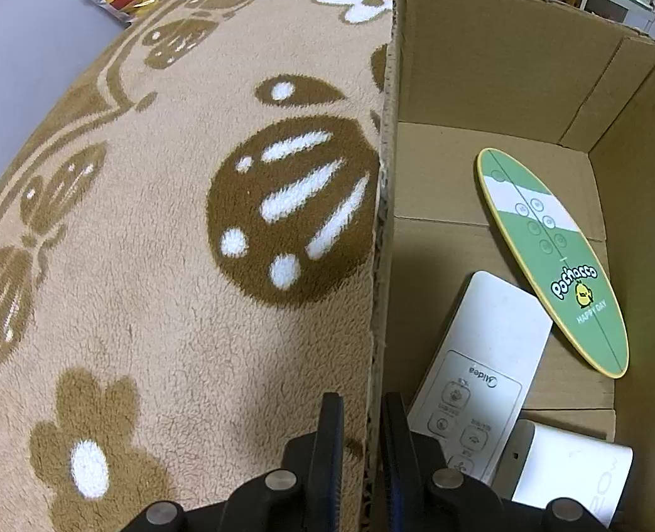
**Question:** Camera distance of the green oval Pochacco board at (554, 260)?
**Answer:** Approx. 7.0 inches

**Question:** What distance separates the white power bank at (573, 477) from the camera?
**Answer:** Approx. 5.0 inches

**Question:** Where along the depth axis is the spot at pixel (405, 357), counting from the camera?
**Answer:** Approx. 7.0 inches

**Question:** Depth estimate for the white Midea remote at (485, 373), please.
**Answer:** Approx. 6.3 inches

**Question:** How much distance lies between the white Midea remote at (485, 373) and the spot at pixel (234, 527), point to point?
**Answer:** Approx. 5.3 inches

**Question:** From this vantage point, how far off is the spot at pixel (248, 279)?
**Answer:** Approx. 8.1 inches

